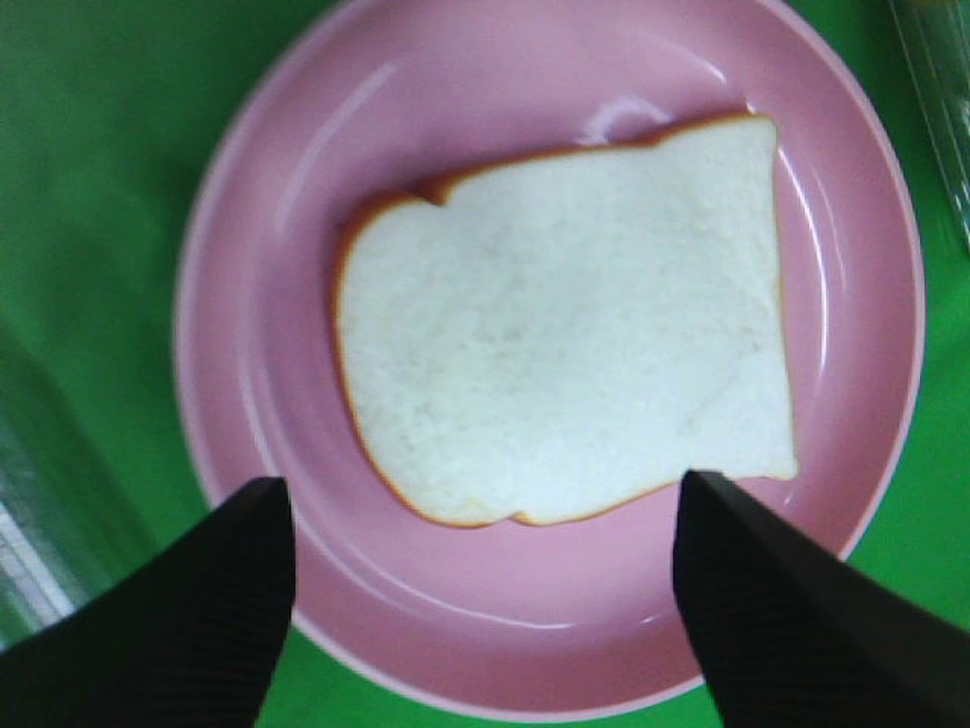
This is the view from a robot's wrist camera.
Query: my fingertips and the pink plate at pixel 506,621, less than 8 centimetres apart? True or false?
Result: False.
